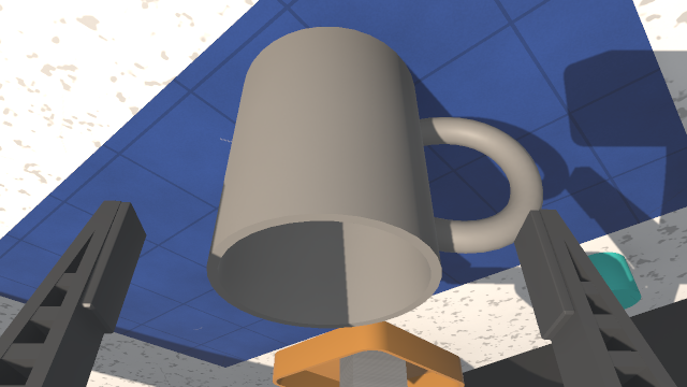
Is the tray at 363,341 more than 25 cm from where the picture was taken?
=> yep
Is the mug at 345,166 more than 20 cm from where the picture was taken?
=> nope
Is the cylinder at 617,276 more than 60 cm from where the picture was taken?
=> nope
